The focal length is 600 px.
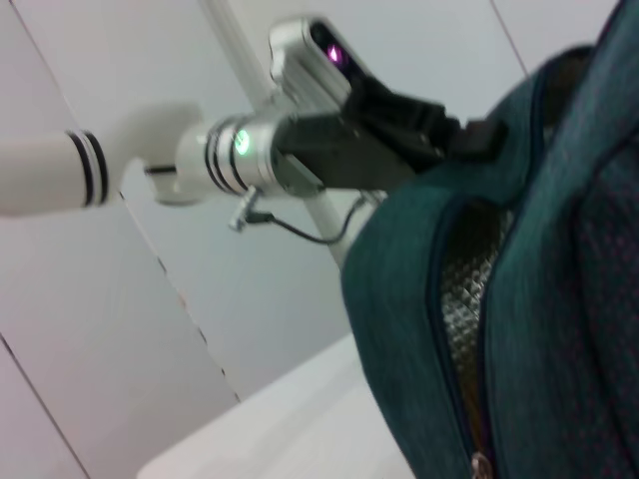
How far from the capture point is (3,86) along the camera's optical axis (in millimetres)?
1249

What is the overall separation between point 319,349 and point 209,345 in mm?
240

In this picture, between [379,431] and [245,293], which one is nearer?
[379,431]

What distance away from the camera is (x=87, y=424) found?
4.177 ft

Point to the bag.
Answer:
(559, 250)

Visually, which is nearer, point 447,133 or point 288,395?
point 447,133

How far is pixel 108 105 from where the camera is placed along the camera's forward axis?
127.7 cm

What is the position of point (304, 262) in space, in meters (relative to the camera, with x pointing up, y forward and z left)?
(-0.048, 1.330, 0.049)

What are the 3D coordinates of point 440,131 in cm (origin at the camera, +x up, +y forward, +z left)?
(5.2, 28.5, -5.4)

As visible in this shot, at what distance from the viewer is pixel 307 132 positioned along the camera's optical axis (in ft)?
1.17

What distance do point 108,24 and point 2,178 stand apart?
3.162 feet

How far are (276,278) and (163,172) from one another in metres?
0.85

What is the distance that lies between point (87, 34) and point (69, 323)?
23.80 inches

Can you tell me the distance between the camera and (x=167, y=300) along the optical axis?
1312mm

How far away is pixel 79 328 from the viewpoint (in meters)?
1.29

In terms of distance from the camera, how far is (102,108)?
1.28 metres

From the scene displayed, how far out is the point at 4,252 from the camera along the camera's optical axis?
1.26 meters

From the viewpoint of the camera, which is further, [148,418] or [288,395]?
[148,418]
